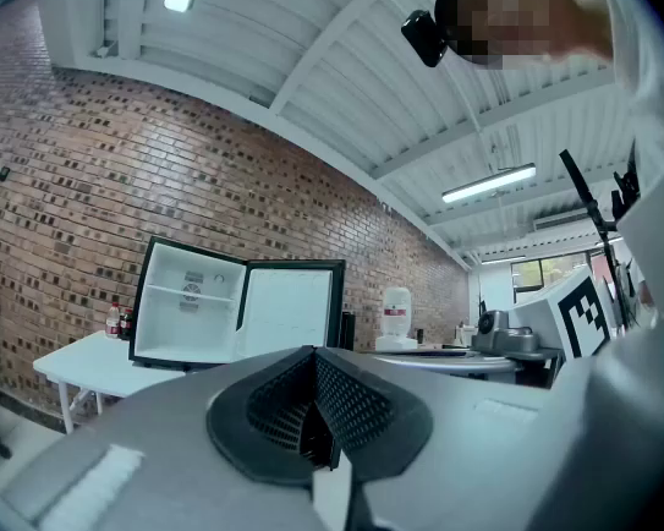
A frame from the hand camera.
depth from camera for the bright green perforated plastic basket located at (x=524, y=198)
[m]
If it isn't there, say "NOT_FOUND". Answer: NOT_FOUND
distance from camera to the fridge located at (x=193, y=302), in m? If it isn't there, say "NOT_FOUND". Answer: 0.71 m
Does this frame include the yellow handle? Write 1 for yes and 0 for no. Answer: 0
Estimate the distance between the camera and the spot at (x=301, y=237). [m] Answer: 1.41 m
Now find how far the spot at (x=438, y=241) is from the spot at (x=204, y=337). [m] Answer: 4.19 m
